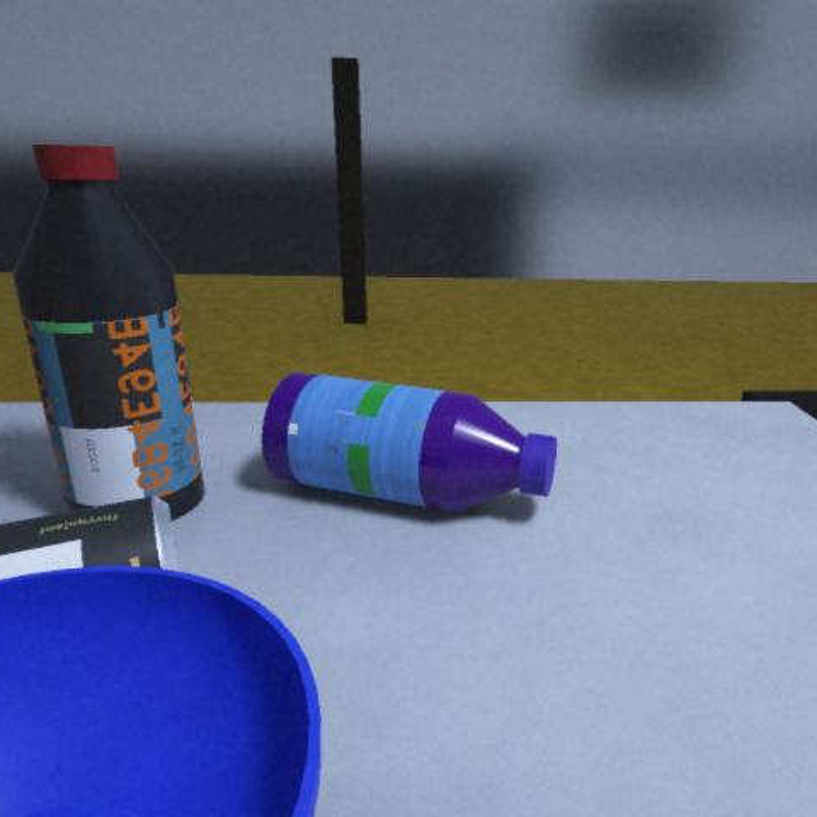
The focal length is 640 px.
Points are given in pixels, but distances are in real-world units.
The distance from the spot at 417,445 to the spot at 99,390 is 14.1 centimeters.
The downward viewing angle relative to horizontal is 21 deg.
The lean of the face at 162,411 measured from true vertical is 0 deg.
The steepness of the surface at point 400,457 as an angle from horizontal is 76 deg.
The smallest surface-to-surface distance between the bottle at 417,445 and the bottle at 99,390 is 3.3 centimeters.
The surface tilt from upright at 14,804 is 54 deg.
